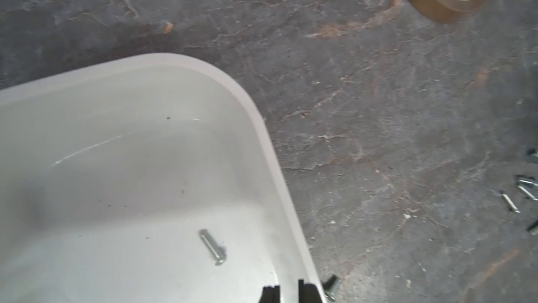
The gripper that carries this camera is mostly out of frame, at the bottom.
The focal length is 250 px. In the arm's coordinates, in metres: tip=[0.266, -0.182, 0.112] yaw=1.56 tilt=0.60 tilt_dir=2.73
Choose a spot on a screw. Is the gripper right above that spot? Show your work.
Screw: pixel (218, 252)
Going straight down, the gripper lands at: (252, 242)
Error right in the picture ≈ -0.024 m
Error up in the picture ≈ -0.005 m
Picture right, in the arm's axes = (cos(yaw), sin(yaw)) = (cos(1.56), sin(1.56)) = (0.011, 1.000)
Picture up, in the arm's axes = (-sin(yaw), cos(yaw)) = (-1.000, 0.011)
Move = error right * picture right + error up * picture up = -0.024 * (0.011, 1.000) + (-0.005) * (-1.000, 0.011) = (0.005, -0.024) m
Goal = tip + move = (0.266, -0.182) + (0.005, -0.024) = (0.271, -0.206) m
Distance to move = sqrt(0.005^2 + (-0.024)^2) = 0.025 m
Lined up (within 0.02 m)? 0.025 >= 0.02, so no
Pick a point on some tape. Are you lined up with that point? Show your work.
Tape: pixel (441, 6)
Going straight down, the gripper lands at: (252, 242)
Error right in the picture ≈ 0.164 m
Error up in the picture ≈ 0.186 m
Picture right, in the arm's axes = (cos(yaw), sin(yaw)) = (cos(1.56), sin(1.56)) = (0.011, 1.000)
Picture up, in the arm's axes = (-sin(yaw), cos(yaw)) = (-1.000, 0.011)
Move = error right * picture right + error up * picture up = 0.164 * (0.011, 1.000) + 0.186 * (-1.000, 0.011) = (-0.184, 0.166) m
Goal = tip + move = (0.266, -0.182) + (-0.184, 0.166) = (0.082, -0.016) m
Distance to move = sqrt((-0.184)^2 + 0.166^2) = 0.248 m
Lined up (within 0.02 m)? 0.248 >= 0.02, so no
